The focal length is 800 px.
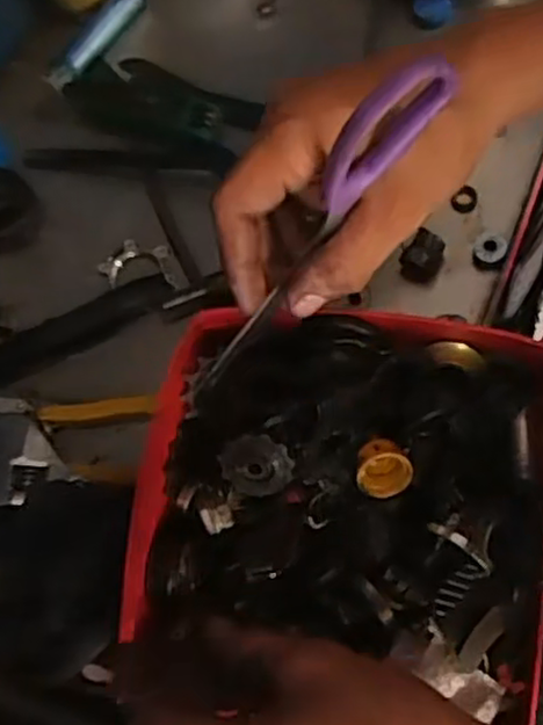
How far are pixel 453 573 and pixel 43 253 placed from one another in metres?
0.40

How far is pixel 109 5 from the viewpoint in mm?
647

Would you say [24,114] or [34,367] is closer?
[34,367]

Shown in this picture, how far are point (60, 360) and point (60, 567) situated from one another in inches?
6.95

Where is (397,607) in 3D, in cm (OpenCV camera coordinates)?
(6.4, 12.2, 39.3)

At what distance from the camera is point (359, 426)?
1.412ft

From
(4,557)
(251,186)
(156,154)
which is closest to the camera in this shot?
(251,186)

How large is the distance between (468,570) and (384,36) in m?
0.44

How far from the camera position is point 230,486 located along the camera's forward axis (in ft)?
1.42

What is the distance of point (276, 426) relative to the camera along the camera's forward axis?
41.8 centimetres

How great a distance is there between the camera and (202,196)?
605 millimetres

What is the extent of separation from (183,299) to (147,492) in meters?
0.17

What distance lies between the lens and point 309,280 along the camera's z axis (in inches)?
13.15

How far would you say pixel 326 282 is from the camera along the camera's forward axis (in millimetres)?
333

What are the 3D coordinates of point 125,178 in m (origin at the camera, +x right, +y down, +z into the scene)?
(-0.105, -0.138, 0.612)

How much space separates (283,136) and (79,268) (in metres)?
0.35

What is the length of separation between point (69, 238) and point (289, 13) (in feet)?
0.83

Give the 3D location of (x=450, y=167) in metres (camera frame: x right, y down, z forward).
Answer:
(0.074, -0.080, 0.318)

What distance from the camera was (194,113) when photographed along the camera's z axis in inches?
23.47

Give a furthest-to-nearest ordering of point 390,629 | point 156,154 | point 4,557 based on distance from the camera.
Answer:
point 156,154, point 4,557, point 390,629

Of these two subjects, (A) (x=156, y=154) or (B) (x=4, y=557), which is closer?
(B) (x=4, y=557)

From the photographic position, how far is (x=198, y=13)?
28.59 inches

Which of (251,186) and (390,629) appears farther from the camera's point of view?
(390,629)
